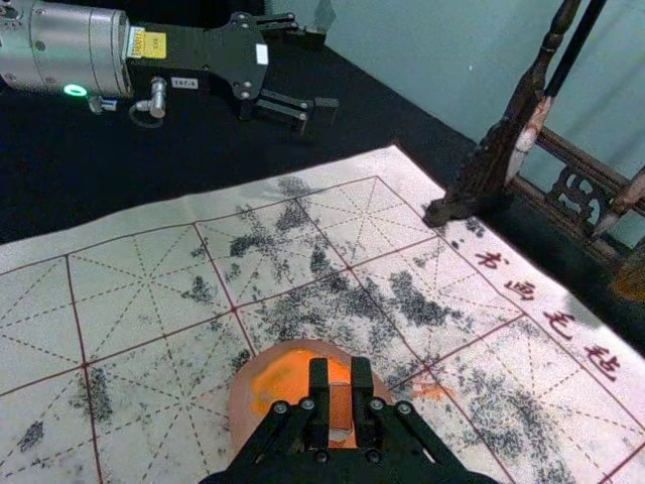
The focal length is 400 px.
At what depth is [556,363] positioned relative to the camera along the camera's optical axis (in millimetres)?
272

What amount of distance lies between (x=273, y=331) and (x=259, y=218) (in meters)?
0.119

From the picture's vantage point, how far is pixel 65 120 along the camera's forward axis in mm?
437

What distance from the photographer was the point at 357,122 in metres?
0.500

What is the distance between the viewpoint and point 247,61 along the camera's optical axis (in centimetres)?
28.3

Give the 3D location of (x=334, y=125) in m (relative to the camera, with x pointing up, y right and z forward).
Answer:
(0.144, 0.017, 0.488)

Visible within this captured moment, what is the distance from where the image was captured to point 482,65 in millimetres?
452

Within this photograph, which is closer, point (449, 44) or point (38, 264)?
point (38, 264)

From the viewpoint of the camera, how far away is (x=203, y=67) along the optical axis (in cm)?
27.3

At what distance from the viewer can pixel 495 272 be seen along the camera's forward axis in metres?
0.332

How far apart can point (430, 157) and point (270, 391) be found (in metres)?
0.329

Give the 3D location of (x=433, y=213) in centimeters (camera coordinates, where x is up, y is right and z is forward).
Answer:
(2.6, 10.3, 36.0)

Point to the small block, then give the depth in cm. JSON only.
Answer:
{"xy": [342, 406], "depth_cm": 15.5}

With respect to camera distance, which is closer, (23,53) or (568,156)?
(23,53)

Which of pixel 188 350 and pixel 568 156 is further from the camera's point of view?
pixel 568 156

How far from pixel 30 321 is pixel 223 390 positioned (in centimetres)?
14.1

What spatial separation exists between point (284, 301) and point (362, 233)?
0.102 m

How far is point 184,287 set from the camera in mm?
294
